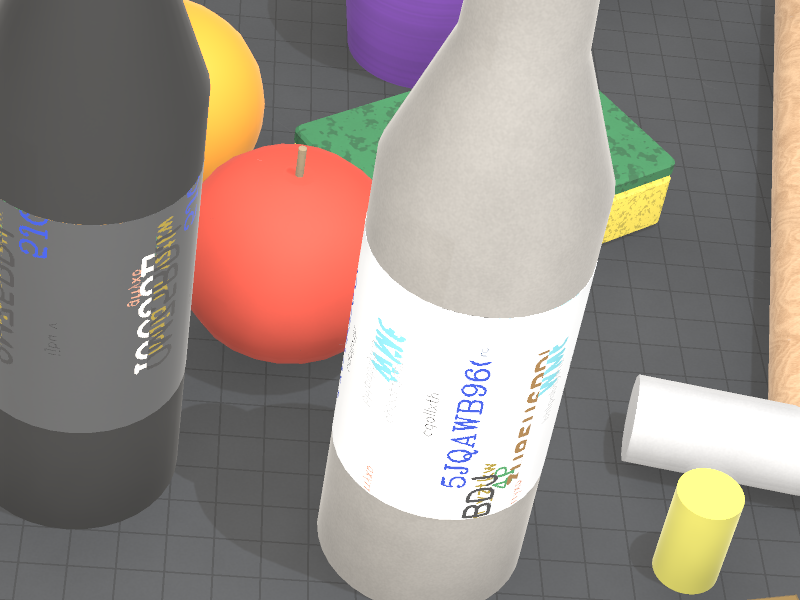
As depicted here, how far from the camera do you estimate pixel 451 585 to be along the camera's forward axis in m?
0.58

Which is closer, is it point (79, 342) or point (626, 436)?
point (79, 342)

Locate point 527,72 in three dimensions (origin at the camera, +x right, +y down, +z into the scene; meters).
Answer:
(0.029, -0.052, 0.481)

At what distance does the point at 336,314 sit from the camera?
622mm

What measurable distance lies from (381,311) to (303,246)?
0.09 meters

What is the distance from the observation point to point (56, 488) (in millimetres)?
585

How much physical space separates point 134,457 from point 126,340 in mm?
48

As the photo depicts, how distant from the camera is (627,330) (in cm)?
68.9

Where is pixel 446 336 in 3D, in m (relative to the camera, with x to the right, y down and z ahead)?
(0.012, 0.009, 0.519)

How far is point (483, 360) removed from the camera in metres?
0.52

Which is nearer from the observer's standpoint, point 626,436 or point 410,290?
point 410,290

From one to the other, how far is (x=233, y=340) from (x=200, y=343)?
0.03m

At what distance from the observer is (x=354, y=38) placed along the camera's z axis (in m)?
0.77

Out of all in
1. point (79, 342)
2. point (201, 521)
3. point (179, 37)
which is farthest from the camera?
point (201, 521)

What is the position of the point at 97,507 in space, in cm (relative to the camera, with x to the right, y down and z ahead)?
(-8.5, 5.9, 59.2)

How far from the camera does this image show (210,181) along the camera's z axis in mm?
634

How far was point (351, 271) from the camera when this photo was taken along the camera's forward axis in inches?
24.39

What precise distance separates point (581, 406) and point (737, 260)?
3.87 inches

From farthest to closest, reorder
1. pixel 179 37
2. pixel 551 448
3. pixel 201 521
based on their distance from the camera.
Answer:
1. pixel 551 448
2. pixel 201 521
3. pixel 179 37

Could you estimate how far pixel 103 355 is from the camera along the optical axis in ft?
1.81

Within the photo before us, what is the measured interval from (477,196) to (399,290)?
0.04m

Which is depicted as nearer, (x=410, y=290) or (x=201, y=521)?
(x=410, y=290)

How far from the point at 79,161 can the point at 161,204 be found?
28 millimetres
